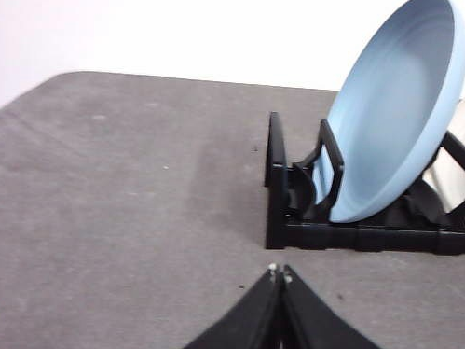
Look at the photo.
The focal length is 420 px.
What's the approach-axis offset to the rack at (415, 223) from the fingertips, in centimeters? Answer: That'd be 23 cm.
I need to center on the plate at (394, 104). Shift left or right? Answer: Right for the plate at (394, 104).
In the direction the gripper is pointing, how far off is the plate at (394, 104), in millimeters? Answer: About 264 mm, forward only.
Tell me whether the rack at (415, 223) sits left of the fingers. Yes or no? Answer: no
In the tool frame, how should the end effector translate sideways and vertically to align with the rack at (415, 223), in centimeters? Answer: Move the gripper 12 cm right and 9 cm down.
